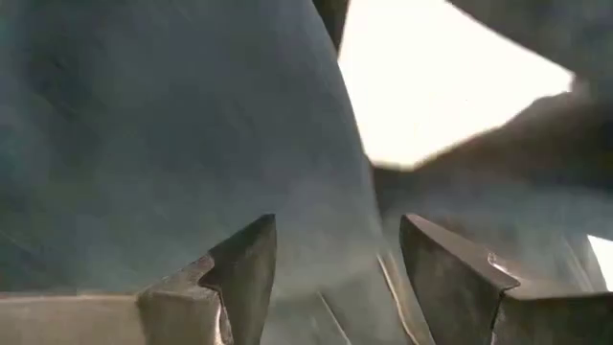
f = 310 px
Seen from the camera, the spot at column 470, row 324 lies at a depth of 0.07 m.
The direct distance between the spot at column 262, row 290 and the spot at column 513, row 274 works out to 0.06 m.
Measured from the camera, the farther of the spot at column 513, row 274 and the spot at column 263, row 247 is the spot at column 263, row 247.
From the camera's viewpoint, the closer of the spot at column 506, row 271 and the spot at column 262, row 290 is the spot at column 506, row 271.
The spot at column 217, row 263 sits 0.07 m from the camera.
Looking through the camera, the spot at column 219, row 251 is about 0.08 m away.
